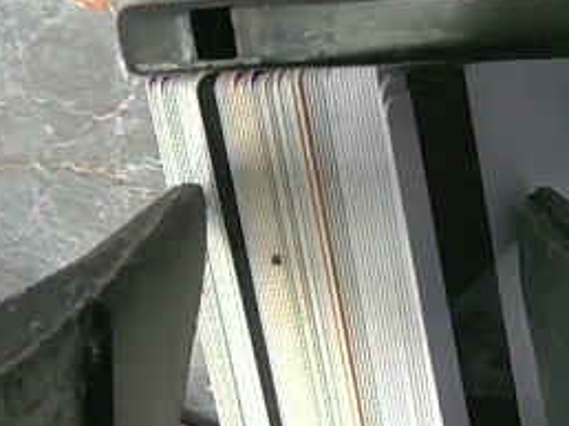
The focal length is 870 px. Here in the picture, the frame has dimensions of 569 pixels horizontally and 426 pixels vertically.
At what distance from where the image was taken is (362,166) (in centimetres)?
13.7

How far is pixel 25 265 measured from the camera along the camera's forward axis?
0.936 feet

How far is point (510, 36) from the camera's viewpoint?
0.302ft

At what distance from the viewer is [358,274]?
14.6 centimetres

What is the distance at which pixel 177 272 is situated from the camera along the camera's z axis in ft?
0.429

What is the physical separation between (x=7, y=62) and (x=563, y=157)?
0.169 m

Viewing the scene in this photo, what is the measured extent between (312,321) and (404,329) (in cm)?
1.8

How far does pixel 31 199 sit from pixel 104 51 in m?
0.061

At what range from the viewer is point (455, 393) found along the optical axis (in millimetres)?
148

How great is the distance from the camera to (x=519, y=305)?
154mm

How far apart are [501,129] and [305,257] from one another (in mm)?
40

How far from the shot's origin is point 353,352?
0.152 meters

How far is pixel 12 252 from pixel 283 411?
149 mm

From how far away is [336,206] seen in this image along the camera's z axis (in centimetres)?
14.2

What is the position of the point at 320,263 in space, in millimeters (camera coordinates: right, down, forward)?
(6, 8, 149)

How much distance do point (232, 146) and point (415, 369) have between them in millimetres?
48

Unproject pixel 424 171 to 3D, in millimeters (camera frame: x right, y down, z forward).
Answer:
(22, -7, 135)

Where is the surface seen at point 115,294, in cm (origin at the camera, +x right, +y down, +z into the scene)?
(-1.9, 0.9, 10.1)
